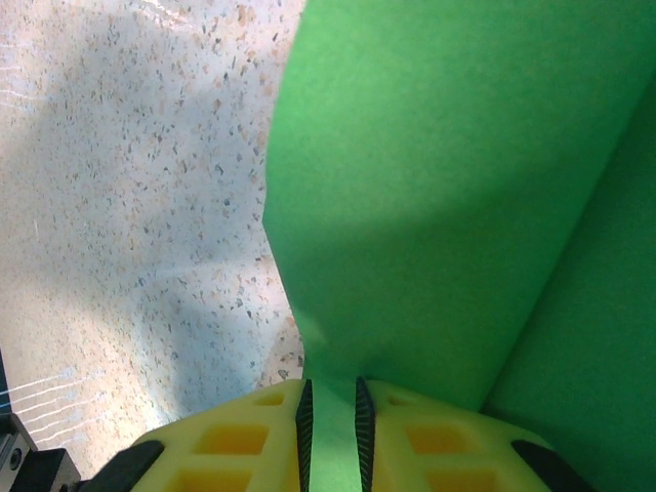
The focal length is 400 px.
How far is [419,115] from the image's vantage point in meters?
0.071

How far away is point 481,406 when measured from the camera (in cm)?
7.5

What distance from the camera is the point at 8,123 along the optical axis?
32.2cm

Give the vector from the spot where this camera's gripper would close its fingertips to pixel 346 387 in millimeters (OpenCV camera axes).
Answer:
(3, -1, 3)

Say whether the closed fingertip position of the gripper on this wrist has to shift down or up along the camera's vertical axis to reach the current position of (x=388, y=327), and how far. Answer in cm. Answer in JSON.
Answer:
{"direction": "up", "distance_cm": 1.8}

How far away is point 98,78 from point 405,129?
0.172 metres

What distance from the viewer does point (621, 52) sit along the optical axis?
0.172 feet

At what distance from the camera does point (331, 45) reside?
3.14 inches

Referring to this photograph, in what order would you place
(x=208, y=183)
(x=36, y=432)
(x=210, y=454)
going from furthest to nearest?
1. (x=36, y=432)
2. (x=208, y=183)
3. (x=210, y=454)

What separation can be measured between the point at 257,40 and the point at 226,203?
4.7cm

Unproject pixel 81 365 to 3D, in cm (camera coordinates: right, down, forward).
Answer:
(-16.9, 7.9, 27.1)

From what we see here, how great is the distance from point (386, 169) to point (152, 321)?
5.62 inches

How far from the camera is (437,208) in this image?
0.072 m

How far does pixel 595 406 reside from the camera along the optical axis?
61 mm

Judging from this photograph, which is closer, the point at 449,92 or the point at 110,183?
the point at 449,92

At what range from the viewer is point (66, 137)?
0.226m

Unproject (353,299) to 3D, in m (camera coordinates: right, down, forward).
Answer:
(0.005, 0.011, 0.089)

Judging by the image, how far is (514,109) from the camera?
0.061 metres

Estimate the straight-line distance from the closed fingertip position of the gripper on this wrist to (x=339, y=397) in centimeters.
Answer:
0.6

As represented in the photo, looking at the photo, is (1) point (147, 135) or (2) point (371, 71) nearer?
(2) point (371, 71)

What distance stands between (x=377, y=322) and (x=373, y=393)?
0.047 ft

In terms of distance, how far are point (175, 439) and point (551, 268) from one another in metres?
0.066

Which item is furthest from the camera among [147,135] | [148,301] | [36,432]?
[36,432]

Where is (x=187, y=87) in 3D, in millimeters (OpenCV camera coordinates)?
(-47, -54, 132)

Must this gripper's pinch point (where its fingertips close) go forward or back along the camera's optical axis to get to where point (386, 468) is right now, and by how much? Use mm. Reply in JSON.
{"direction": "back", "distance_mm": 35}

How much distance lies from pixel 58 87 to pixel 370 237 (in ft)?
0.758

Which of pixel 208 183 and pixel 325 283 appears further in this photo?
pixel 208 183
